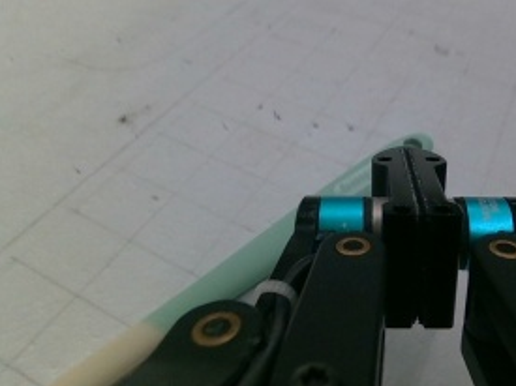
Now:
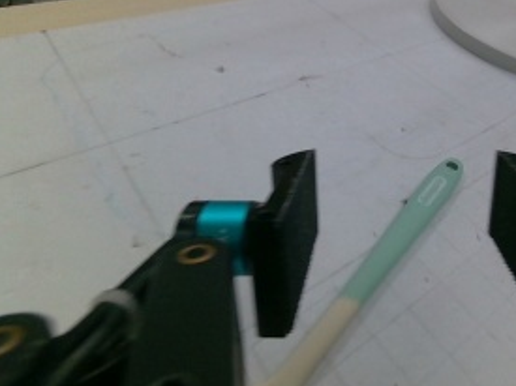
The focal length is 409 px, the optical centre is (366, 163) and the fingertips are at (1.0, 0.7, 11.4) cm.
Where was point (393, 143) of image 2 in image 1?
[104, 59]
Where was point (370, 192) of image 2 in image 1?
[70, 123]
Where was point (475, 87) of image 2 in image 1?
out of view
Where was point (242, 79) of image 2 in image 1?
out of view
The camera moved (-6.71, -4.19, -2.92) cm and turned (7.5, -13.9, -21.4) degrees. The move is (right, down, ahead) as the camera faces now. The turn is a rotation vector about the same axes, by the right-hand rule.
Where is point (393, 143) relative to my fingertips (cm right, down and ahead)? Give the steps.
Match in image 1: (104, 59)
Lens distortion: small
Without the rotation = (104, 59) rotated by (-7.5, 13.9, 21.4) degrees = (269, 62)
Shift in x = 269 - 393 = -124 px
Pixels from centre = 269 - 366 = -97 px
Depth = (focal length * move right - pixels from centre * move ahead) / shift = (409 * (-6.71) - (-97) * (-2.92)) / (-124) = (-2744.39 - 283.24) / (-124) = -3027.63 / (-124) = 24.4 cm
Right of the camera = (x - centre x) * depth / focal length = (393 - 366) * 24.4 / 409 = 1.6 cm
Down from the camera = (y - centre y) * depth / focal length = (143 - 163) * 24.4 / 409 = -1.2 cm
Offset = (right, down, depth) - fingertips = (1.6, -1.2, 24.4) - (1.0, 0.7, 11.4) = (0.6, -1.9, 13.0) cm
Between the fingers? no
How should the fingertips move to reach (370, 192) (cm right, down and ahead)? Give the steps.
Match in image 1: (70, 123)
Lens distortion: small
Without the rotation = (70, 123) rotated by (-7.5, 13.9, 21.4) degrees = (222, 103)
Shift in x = 222 - 370 = -148 px
Pixels from centre = 222 - 366 = -144 px
Depth = (focal length * move right - pixels from centre * move ahead) / shift = (409 * (-6.71) - (-144) * (-2.92)) / (-148) = (-2744.39 - 420.48) / (-148) = -3164.87 / (-148) = 21.4 cm
Right of the camera = (x - centre x) * depth / focal length = (370 - 366) * 21.4 / 409 = 0.2 cm
Down from the camera = (y - centre y) * depth / focal length = (192 - 163) * 21.4 / 409 = 1.5 cm
Offset = (right, down, depth) - fingertips = (0.2, 1.5, 21.4) - (1.0, 0.7, 11.4) = (-0.8, 0.8, 10.0) cm
Between the fingers? no
